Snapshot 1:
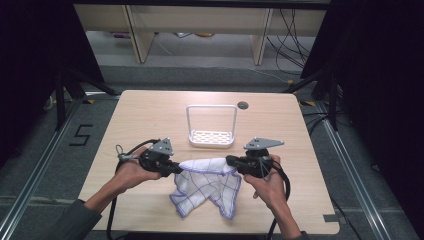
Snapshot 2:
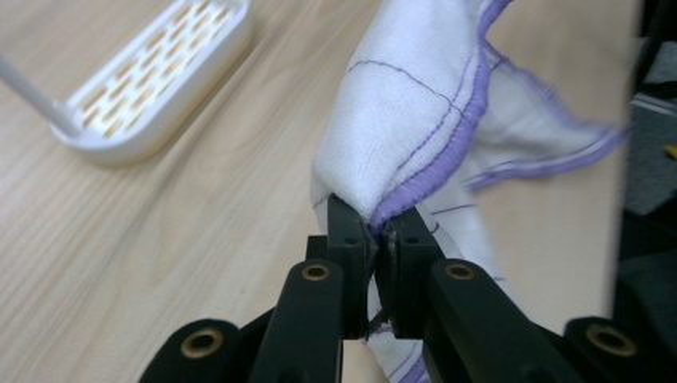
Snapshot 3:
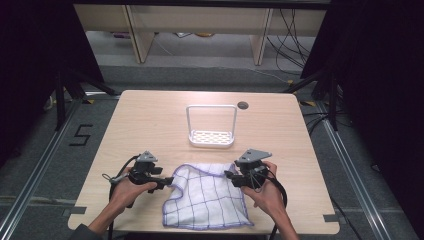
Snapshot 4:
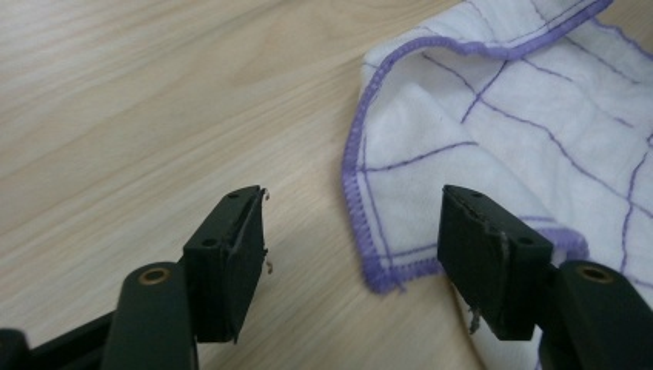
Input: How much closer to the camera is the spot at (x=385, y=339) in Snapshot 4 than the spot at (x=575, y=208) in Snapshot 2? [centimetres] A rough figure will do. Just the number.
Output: 11
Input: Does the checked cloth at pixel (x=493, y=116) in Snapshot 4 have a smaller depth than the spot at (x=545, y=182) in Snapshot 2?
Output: yes
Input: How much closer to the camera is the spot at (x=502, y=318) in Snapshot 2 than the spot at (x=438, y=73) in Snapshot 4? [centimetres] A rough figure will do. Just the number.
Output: 12
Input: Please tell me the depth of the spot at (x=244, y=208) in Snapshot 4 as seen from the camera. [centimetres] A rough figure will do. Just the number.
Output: 8
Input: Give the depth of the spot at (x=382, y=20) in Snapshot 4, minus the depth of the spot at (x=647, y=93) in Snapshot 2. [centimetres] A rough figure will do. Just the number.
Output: -91
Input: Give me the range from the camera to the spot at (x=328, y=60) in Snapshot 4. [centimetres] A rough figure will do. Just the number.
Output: 16
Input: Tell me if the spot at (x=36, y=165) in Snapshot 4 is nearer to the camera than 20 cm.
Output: yes
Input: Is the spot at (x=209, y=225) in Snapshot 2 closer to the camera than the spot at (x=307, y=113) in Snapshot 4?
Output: no
